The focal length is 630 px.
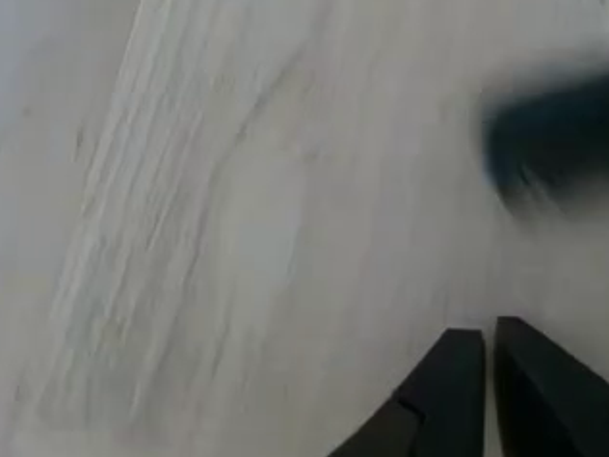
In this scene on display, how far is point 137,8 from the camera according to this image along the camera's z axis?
12.3 cm

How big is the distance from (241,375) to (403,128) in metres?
0.053

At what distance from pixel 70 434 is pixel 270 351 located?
0.043m

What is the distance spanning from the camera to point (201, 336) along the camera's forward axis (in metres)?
0.121

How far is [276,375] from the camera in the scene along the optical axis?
4.53 inches

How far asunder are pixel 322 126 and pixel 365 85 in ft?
0.034

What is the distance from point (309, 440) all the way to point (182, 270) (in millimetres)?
39

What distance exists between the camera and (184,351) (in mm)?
122

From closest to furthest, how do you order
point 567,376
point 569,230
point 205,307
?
1. point 567,376
2. point 569,230
3. point 205,307

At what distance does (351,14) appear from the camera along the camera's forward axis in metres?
0.109

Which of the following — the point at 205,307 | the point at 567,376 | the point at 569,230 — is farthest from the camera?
the point at 205,307

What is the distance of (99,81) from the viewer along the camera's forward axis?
0.411 feet

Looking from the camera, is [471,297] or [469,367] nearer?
[469,367]

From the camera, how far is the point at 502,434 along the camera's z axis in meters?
0.095

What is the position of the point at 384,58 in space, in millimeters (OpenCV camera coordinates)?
(14, -29, 107)

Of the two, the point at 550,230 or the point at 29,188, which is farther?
the point at 29,188

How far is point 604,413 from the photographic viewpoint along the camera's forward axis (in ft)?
0.214

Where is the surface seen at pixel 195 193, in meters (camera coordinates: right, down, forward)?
(-0.019, -0.006, 0.121)

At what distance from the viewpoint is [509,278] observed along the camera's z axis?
0.101 m

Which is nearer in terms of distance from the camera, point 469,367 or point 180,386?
point 469,367

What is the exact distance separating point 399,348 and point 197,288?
0.130 feet

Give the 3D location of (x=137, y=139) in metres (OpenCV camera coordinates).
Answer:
(-0.030, -0.016, 0.124)

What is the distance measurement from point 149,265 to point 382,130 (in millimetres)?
51
